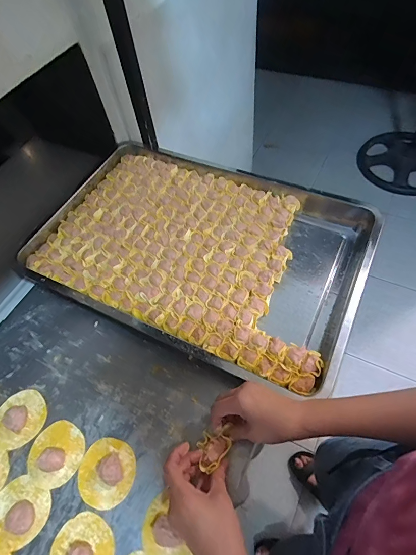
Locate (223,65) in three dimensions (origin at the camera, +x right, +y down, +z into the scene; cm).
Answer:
(5.3, -72.2, 113.3)

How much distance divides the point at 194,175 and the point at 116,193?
0.552 ft

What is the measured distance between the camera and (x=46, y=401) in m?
0.515

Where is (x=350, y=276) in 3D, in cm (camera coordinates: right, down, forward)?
(25.0, -0.1, 58.3)

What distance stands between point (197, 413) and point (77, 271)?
32.0 cm

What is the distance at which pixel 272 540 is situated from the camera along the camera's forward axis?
101.2cm

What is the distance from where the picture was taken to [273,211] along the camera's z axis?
63.2 cm

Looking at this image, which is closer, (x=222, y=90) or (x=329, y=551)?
(x=329, y=551)

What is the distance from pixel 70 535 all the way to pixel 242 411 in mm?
271

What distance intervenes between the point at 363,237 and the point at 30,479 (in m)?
0.637

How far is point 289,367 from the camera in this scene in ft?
1.557

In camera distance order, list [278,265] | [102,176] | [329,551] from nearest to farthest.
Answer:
[329,551] < [278,265] < [102,176]

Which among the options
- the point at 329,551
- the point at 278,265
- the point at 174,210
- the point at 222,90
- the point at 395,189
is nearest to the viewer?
the point at 329,551

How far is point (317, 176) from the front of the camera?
192.2cm

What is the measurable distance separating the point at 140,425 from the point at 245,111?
1281 millimetres

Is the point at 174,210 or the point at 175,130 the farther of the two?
the point at 175,130

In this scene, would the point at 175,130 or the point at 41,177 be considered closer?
the point at 41,177

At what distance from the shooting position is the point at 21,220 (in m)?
0.810

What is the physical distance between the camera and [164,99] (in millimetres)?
909

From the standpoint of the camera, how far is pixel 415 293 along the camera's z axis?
140.0 cm

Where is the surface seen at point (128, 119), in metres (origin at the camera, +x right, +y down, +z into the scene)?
(-0.177, -0.352, 0.741)

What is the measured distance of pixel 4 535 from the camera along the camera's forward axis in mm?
425

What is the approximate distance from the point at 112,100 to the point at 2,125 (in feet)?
0.785
